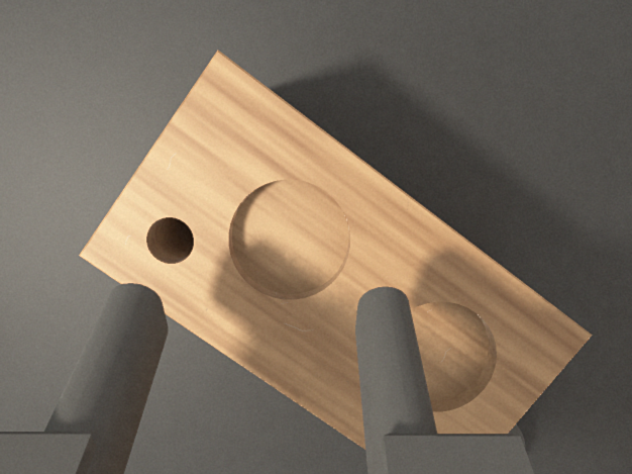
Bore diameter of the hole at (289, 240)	33 millimeters
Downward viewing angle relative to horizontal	81°
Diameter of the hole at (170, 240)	13 millimeters
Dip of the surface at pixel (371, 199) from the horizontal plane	0°
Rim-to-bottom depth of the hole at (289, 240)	6 millimeters
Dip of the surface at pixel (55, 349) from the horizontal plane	0°
